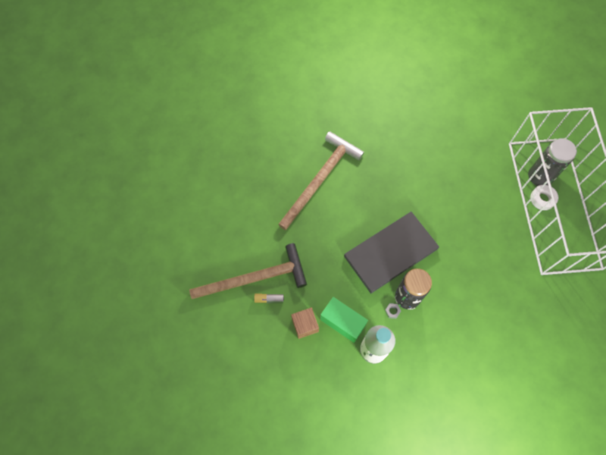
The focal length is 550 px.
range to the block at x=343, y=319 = 1.27 meters
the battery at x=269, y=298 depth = 1.33 meters
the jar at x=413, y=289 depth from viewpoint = 1.21 meters
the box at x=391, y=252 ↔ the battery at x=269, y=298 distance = 0.32 meters
